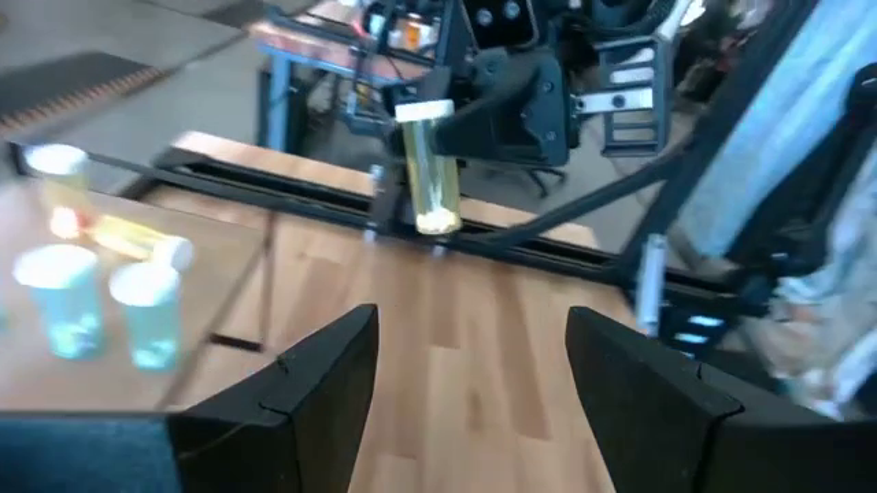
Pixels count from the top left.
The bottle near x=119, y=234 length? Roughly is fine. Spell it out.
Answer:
Seventy-nine millimetres
